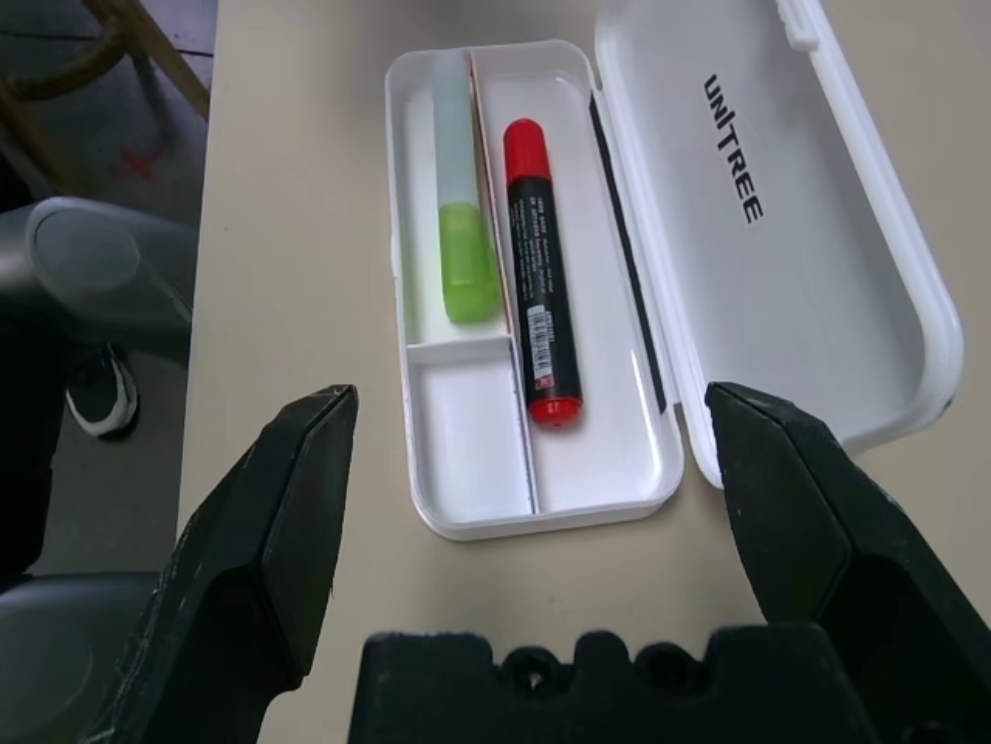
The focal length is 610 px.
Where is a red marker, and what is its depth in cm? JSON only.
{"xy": [552, 380], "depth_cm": 19.7}
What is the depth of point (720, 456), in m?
0.114
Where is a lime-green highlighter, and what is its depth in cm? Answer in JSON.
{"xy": [469, 272], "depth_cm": 20.9}
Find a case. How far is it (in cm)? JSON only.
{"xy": [745, 244], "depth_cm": 17.4}
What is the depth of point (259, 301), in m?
0.227
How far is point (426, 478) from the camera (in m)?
0.199
